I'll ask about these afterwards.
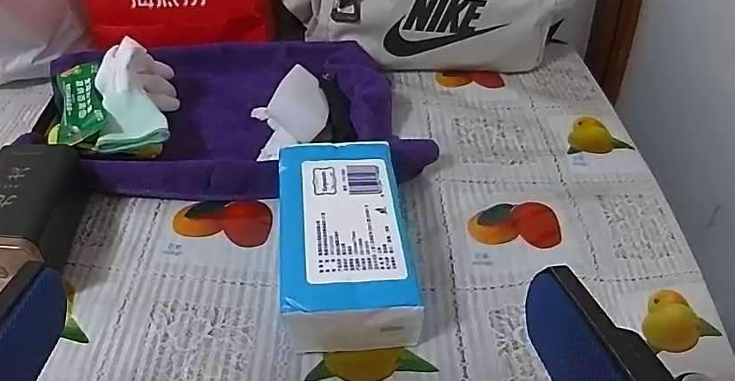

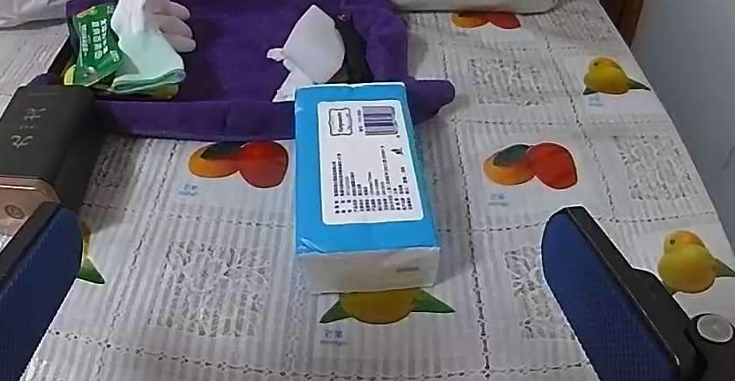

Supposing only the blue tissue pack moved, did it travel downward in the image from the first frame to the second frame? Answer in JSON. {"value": "no"}
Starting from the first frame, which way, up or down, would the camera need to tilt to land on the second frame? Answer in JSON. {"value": "down"}
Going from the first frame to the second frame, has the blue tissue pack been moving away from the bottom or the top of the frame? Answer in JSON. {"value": "the bottom"}
